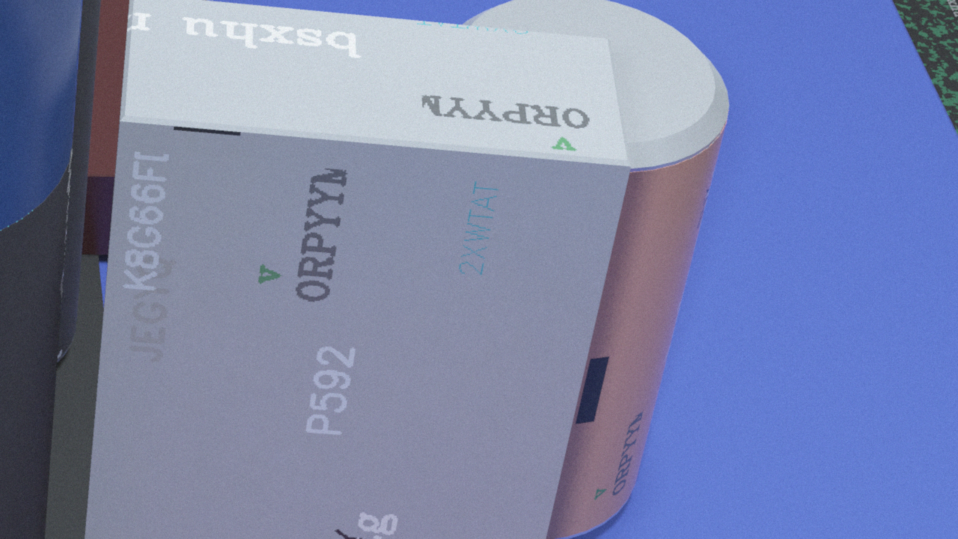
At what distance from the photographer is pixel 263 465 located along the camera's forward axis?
1.799ft

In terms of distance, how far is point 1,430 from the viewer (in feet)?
1.716

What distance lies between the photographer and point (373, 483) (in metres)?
0.553

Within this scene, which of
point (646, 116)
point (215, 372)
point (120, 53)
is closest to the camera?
point (215, 372)

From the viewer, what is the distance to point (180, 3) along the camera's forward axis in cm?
52.5

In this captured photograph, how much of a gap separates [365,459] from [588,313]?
0.057 m

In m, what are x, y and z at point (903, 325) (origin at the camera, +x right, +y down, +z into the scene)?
(0.118, 0.016, 0.760)

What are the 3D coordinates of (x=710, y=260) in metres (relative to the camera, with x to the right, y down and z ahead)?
(0.065, -0.002, 0.770)

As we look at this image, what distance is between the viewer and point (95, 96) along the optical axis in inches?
29.00

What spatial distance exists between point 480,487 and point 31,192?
118 millimetres

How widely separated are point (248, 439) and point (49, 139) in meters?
0.084

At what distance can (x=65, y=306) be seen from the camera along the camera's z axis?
0.676 metres

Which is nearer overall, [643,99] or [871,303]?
[643,99]

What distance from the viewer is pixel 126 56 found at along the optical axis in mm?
509

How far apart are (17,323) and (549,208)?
0.102m

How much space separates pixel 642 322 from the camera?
629 mm

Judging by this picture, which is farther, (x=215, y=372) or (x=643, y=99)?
(x=643, y=99)

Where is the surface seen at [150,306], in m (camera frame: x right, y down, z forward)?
(-0.063, 0.007, 0.521)

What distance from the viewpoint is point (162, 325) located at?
1.720 feet

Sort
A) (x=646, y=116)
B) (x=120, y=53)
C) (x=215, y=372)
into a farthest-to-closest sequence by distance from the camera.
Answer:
1. (x=120, y=53)
2. (x=646, y=116)
3. (x=215, y=372)

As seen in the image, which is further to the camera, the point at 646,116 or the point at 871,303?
the point at 871,303

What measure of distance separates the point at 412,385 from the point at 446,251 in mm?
34

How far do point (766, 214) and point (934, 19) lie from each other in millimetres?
1380
